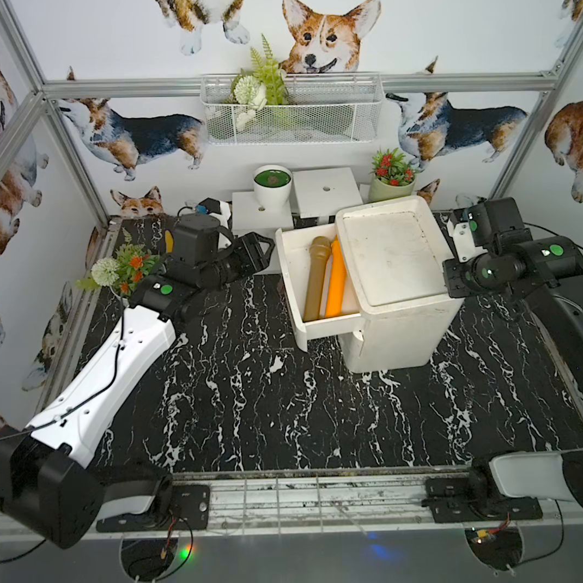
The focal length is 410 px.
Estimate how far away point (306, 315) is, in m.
0.814
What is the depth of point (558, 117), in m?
0.977
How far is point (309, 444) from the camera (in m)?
0.827
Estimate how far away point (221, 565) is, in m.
0.709
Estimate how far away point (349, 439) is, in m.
0.834
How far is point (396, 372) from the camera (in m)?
0.922
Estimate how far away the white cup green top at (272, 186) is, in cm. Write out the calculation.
Physical size ≈ 12.0 cm
Edge pixels: (272, 163), (272, 209)
Size in pixels = 209 − 163 = 46 px
Distance from the camera = focal length × physical size ÷ size in pixels = 410 × 12.0 ÷ 46 = 107.0 cm
